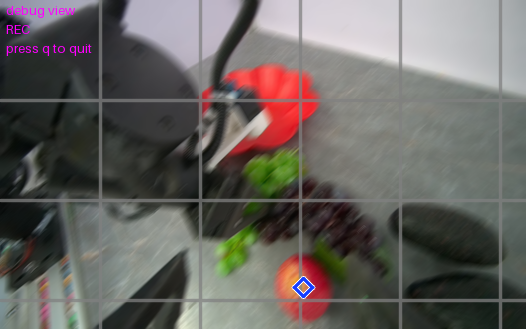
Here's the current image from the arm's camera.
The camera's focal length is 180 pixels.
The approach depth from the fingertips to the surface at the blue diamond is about 4 cm.
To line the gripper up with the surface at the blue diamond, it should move 4 cm right and 10 cm down.
